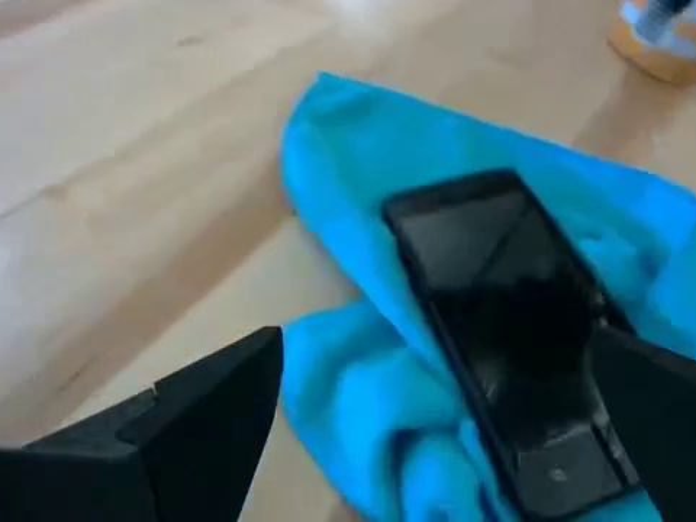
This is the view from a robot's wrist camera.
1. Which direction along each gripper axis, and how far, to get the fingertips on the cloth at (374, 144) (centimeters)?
Left: 2.3 cm, up: 3.1 cm and forward: 16.1 cm.
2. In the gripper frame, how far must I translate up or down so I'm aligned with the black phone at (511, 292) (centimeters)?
Down: 2.2 cm.
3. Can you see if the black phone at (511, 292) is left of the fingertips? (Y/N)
N.
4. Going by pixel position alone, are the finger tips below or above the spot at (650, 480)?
Above.
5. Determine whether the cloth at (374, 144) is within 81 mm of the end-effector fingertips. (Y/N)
N.
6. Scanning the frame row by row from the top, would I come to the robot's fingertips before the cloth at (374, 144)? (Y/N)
N.
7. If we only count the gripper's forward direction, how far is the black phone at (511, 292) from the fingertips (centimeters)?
8.4 cm.
